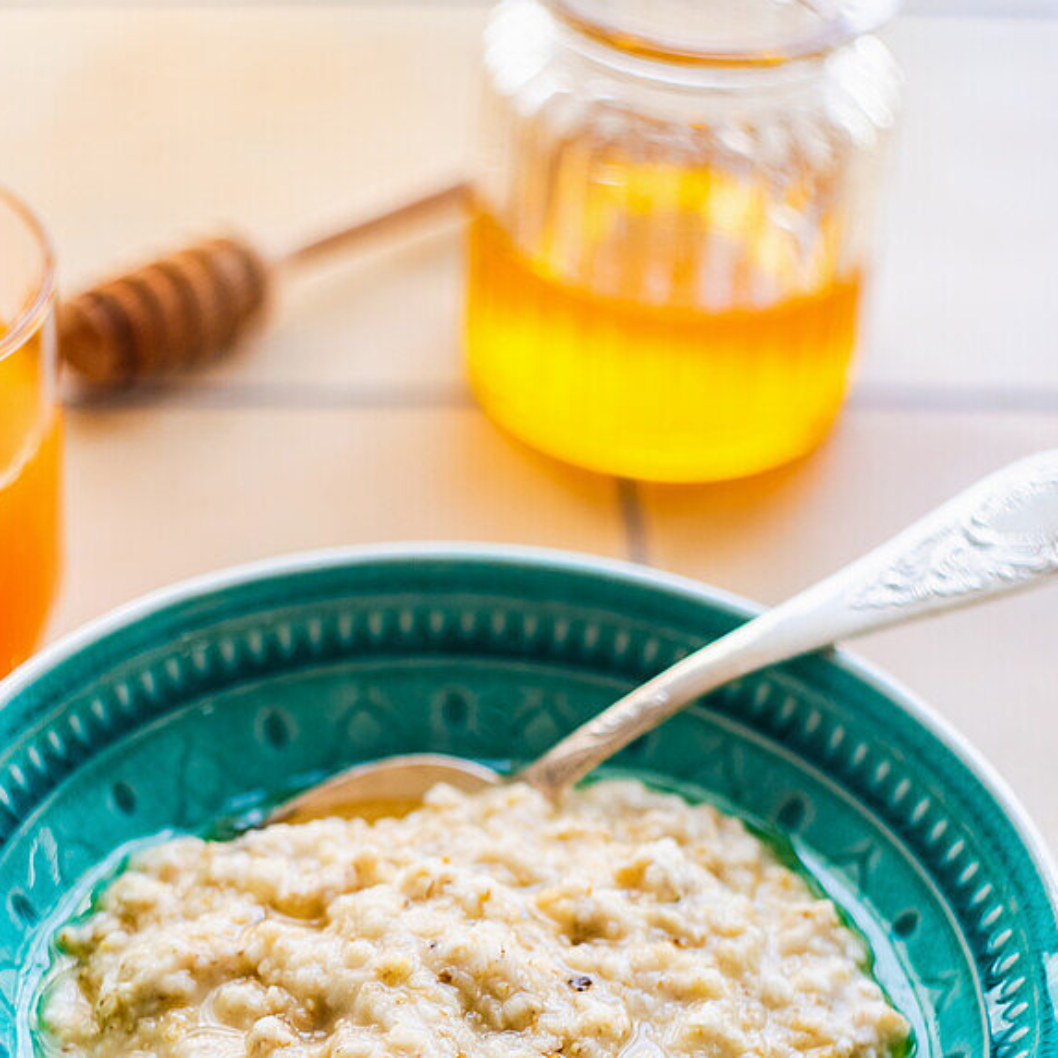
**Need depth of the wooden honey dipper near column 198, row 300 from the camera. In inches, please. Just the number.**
24.3

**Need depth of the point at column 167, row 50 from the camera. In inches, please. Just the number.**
27.8

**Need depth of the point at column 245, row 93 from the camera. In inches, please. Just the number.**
27.4

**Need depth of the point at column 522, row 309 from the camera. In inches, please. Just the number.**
23.2

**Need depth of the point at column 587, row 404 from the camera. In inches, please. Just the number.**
23.3

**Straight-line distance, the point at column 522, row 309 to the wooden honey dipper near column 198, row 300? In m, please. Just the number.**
0.068

